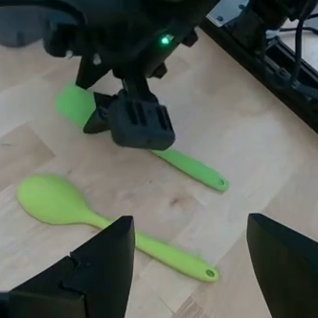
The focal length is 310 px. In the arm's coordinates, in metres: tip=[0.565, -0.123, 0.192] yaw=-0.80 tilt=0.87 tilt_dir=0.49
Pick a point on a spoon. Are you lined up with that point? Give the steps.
Spoon: at (58, 200)
Where the gripper would land if lowered straight down: (105, 287)
Error right in the image ≈ -0.050 m
Error up in the image ≈ 0.074 m
Image right, in the arm's axes = (cos(yaw), sin(yaw)) = (cos(-0.80), sin(-0.80)) = (0.697, -0.717)
Image up, in the arm's axes = (-sin(yaw), cos(yaw)) = (0.717, 0.697)
Move = error right × image right + error up × image up = -0.050 × (0.697, -0.717) + 0.074 × (0.717, 0.697) = (0.018, 0.087) m
Goal = tip + move = (0.565, -0.123) + (0.018, 0.087) = (0.583, -0.036) m
Length of the move = √(0.018² + 0.087²) = 0.089 m
Lined up (within 0.02 m)? 0.089 ≥ 0.02, so no
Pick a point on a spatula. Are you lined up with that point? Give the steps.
Spatula: at (188, 167)
Where the gripper would land if lowered straight down: (105, 287)
Error right in the image ≈ 0.079 m
Error up in the image ≈ 0.126 m
Image right, in the arm's axes = (cos(yaw), sin(yaw)) = (cos(-0.80), sin(-0.80)) = (0.697, -0.717)
Image up, in the arm's axes = (-sin(yaw), cos(yaw)) = (0.717, 0.697)
Move = error right × image right + error up × image up = 0.079 × (0.697, -0.717) + 0.126 × (0.717, 0.697) = (0.145, 0.031) m
Goal = tip + move = (0.565, -0.123) + (0.145, 0.031) = (0.710, -0.092) m
Length of the move = √(0.145² + 0.031²) = 0.148 m
Lined up (within 0.02 m)? 0.148 ≥ 0.02, so no
